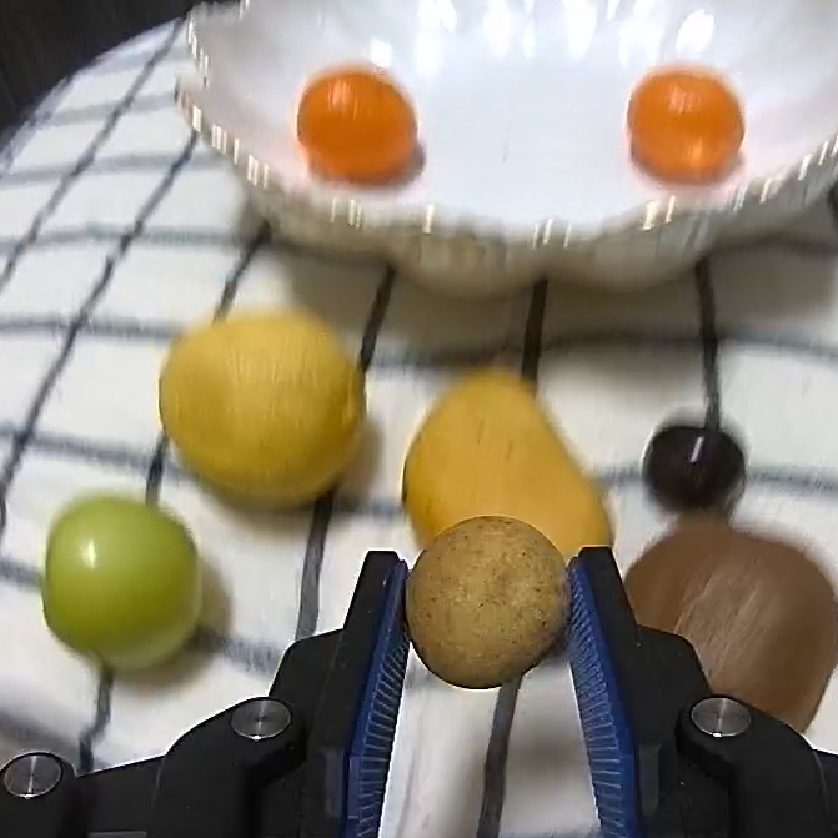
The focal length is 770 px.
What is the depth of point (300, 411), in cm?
19.5
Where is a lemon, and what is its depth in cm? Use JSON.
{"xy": [262, 407], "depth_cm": 19.3}
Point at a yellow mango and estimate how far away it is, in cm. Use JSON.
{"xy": [493, 467], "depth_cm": 19.1}
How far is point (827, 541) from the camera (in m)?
0.20
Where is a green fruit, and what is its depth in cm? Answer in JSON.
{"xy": [121, 595], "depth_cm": 16.9}
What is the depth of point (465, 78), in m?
0.35
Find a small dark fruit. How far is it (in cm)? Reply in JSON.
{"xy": [693, 467], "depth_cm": 20.4}
